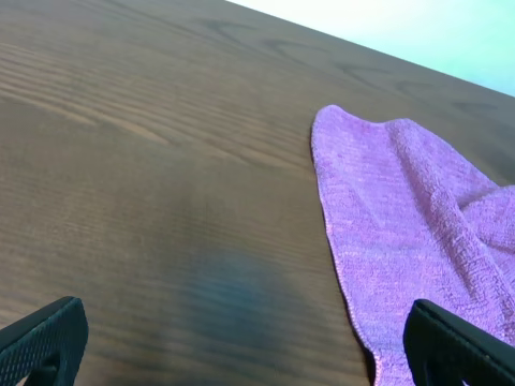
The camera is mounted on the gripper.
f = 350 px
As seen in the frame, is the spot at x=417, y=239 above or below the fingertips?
above
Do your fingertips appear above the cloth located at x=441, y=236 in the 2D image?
no
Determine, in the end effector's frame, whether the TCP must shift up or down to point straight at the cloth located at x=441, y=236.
down
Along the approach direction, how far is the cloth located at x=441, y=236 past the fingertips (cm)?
20.5 cm
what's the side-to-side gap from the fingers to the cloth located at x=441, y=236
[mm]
right 187 mm
